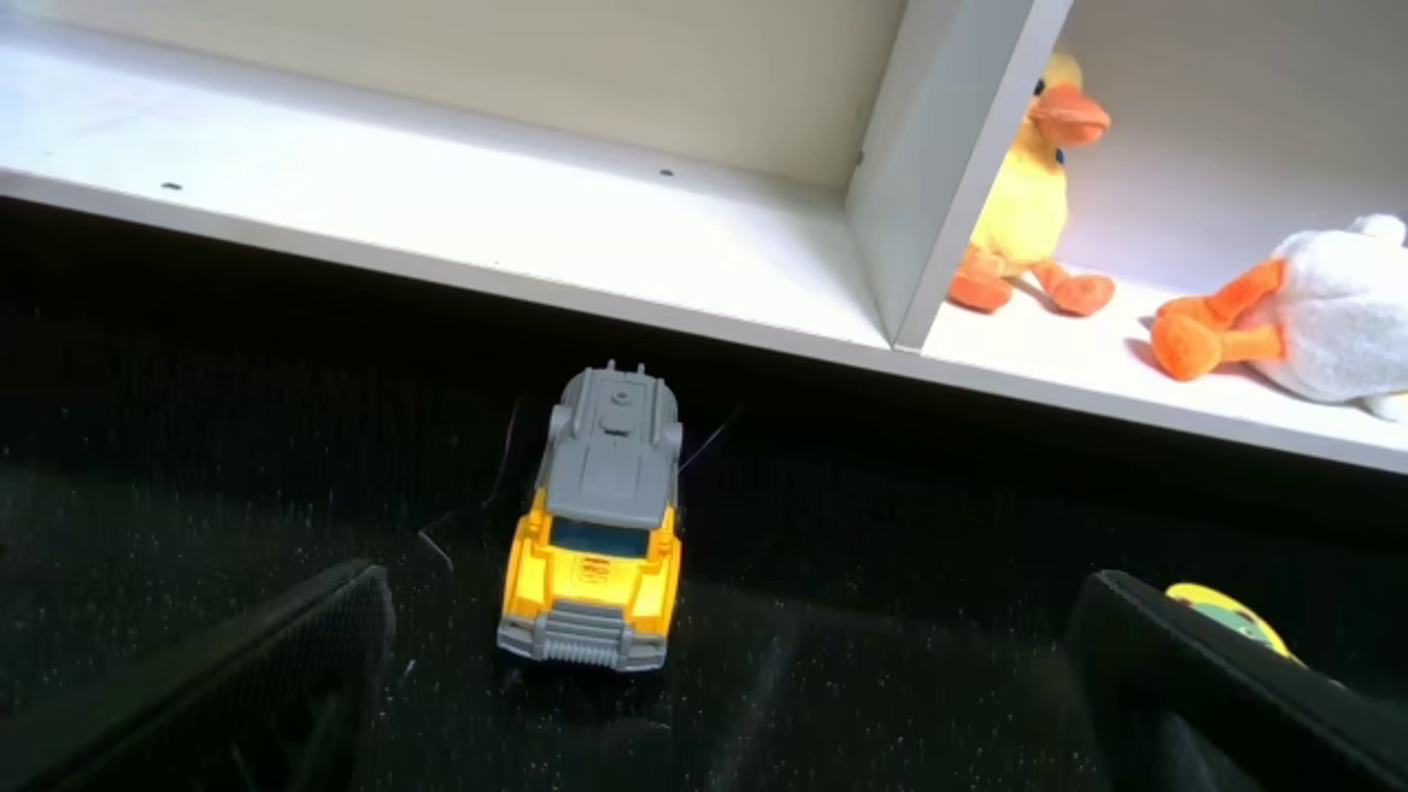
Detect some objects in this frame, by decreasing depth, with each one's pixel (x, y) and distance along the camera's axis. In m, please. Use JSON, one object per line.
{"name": "yellow duck plush toy", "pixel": [1021, 223], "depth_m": 0.358}
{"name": "yellow round object", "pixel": [1211, 603], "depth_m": 0.354}
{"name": "white shelf", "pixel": [1103, 364], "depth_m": 0.338}
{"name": "white shelf", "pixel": [93, 122], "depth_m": 0.324}
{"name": "white plush toy", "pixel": [1325, 317], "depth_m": 0.311}
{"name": "yellow gray toy truck", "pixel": [592, 570], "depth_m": 0.234}

